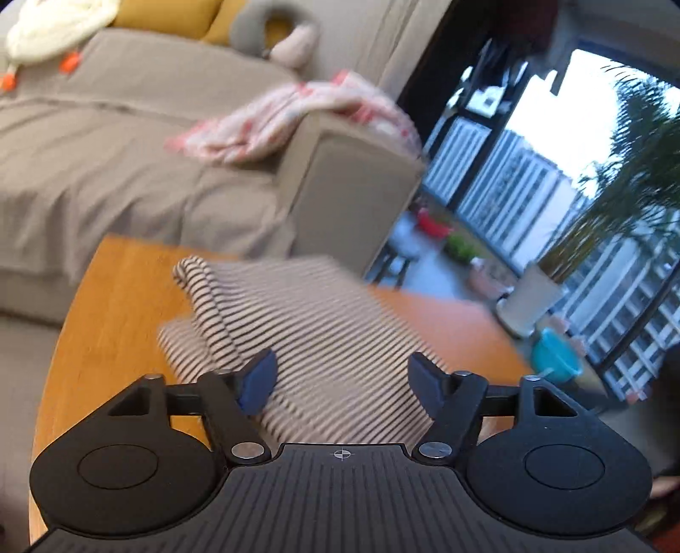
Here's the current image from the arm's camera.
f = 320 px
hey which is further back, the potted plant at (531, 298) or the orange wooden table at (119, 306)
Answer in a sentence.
Comparing how far the potted plant at (531, 298) and the orange wooden table at (119, 306) are from the camera, the farther is the potted plant.
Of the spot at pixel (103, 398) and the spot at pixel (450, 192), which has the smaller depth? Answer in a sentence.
Of the spot at pixel (103, 398) and the spot at pixel (450, 192), the lower depth value goes to the spot at pixel (103, 398).
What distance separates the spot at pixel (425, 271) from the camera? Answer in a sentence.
As far as I can tell, the spot at pixel (425, 271) is 6.5 ft from the camera.
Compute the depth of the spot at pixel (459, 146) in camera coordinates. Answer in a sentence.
The depth at the spot at pixel (459, 146) is 9.7 ft.
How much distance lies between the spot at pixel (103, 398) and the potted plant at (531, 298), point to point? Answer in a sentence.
The 3D distance between the spot at pixel (103, 398) and the potted plant at (531, 298) comes to 6.6 ft.
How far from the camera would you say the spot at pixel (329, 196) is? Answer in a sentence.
The image puts the spot at pixel (329, 196) at a depth of 2.0 ft.
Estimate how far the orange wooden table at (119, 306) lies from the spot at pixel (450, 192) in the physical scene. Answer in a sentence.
As the crow flies, the spot at pixel (450, 192) to the orange wooden table at (119, 306) is 10.9 ft.
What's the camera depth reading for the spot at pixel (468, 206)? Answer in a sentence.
The z-distance from the camera to the spot at pixel (468, 206) is 9.5 ft.
